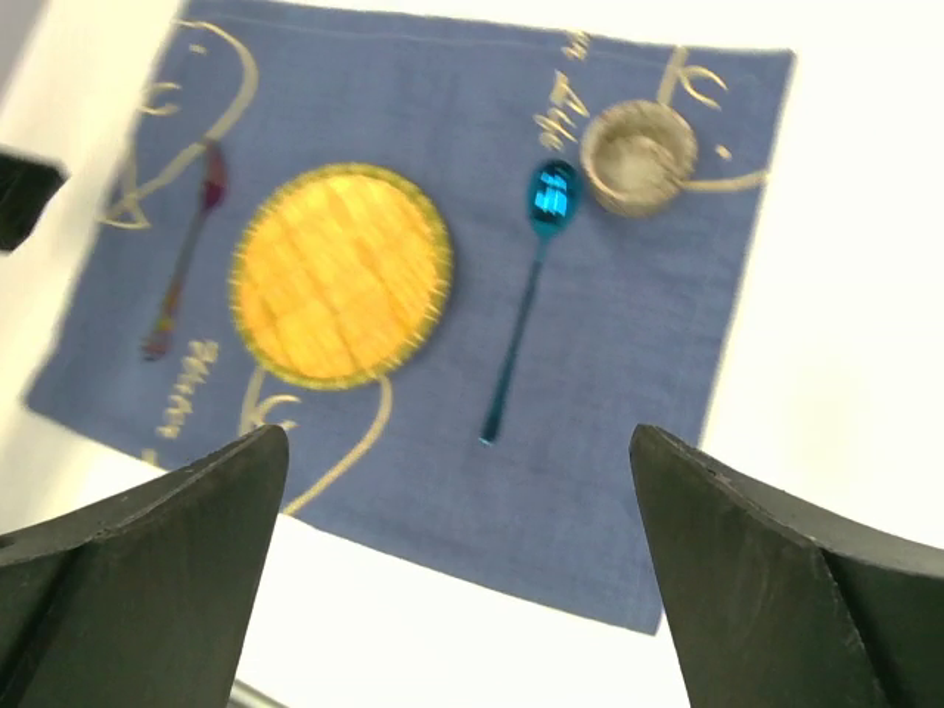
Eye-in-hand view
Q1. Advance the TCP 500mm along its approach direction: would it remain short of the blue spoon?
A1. No

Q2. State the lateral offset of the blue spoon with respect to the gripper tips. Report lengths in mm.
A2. Right by 63mm

